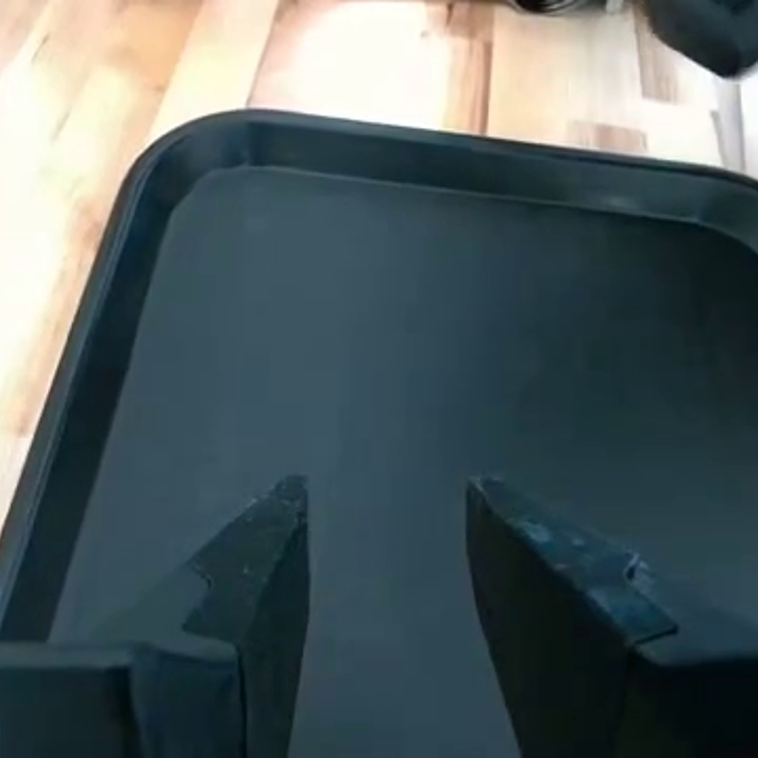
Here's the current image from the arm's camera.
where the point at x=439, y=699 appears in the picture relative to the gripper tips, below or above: below
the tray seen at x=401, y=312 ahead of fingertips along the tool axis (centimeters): 21.8
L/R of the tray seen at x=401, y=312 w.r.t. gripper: right
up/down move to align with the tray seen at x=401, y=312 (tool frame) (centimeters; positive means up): -2.5
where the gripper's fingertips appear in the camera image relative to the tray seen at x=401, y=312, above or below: below
